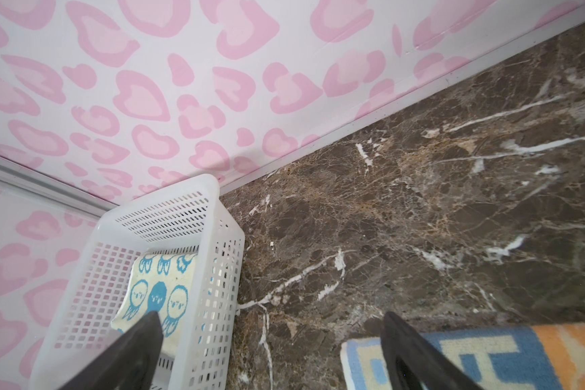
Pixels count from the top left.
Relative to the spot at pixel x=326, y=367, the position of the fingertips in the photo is higher.
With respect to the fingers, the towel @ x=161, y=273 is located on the left.
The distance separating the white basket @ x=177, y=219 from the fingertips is 31.6 centimetres.
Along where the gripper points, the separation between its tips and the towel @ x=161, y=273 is 23.2 centimetres.
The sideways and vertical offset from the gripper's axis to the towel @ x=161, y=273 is 17.9 centimetres left and 19.8 centimetres down.
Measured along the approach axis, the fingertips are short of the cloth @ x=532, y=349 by 2.6 centimetres.
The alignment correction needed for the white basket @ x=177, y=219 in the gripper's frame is 14.6 centimetres left and 11.3 centimetres down.
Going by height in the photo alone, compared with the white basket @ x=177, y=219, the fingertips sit lower.
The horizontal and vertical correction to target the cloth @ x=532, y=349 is 17.1 centimetres right and 6.1 centimetres down.
